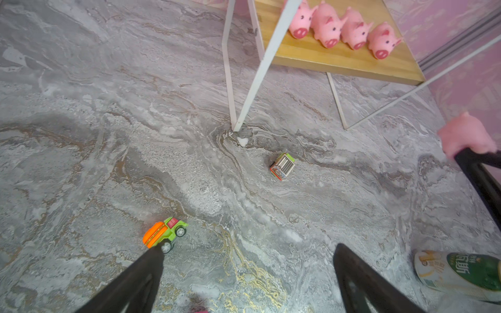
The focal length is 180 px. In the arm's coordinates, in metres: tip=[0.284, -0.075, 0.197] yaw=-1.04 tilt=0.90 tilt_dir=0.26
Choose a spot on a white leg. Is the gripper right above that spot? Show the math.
White leg: at (289, 11)
Going straight down, the gripper lands at: (208, 239)
Error right in the image ≈ 0.029 m
Error up in the image ≈ 0.171 m
Image right, in the arm's axes = (cos(yaw), sin(yaw)) = (cos(-1.04), sin(-1.04)) = (0.506, -0.862)
Image up, in the arm's axes = (-sin(yaw), cos(yaw)) = (0.862, 0.506)
Move = error right * image right + error up * image up = 0.029 * (0.506, -0.862) + 0.171 * (0.862, 0.506) = (0.162, 0.062) m
Target = tip + move = (0.284, -0.075) + (0.162, 0.062) = (0.446, -0.013) m
Length of the move = sqrt(0.162^2 + 0.062^2) = 0.173 m
Lined up (within 0.02 m)? 0.173 >= 0.02, so no
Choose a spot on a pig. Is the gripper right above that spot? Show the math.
Pig: at (381, 38)
Going straight down, the gripper lands at: (208, 239)
Error right in the image ≈ 0.194 m
Error up in the image ≈ 0.241 m
Image right, in the arm's axes = (cos(yaw), sin(yaw)) = (cos(-1.04), sin(-1.04)) = (0.506, -0.862)
Image up, in the arm's axes = (-sin(yaw), cos(yaw)) = (0.862, 0.506)
Move = error right * image right + error up * image up = 0.194 * (0.506, -0.862) + 0.241 * (0.862, 0.506) = (0.306, -0.045) m
Target = tip + move = (0.284, -0.075) + (0.306, -0.045) = (0.590, -0.120) m
Length of the move = sqrt(0.306^2 + (-0.045)^2) = 0.309 m
Lined up (within 0.02 m)? 0.309 >= 0.02, so no
